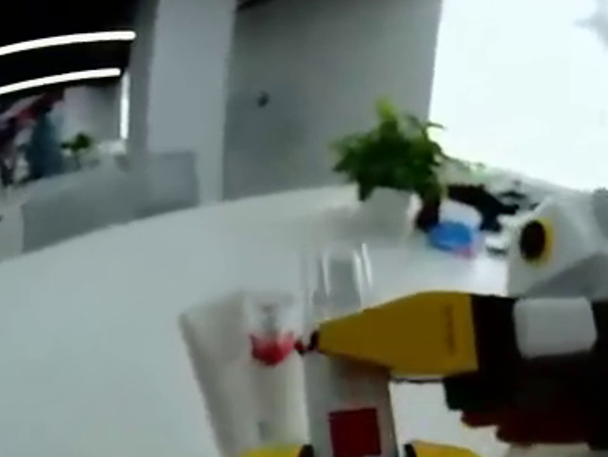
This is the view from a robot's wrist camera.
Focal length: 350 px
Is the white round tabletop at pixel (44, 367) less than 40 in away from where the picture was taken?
Yes.
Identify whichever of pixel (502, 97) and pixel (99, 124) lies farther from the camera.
Pixel (99, 124).
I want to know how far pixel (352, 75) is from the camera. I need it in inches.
100.2 in.
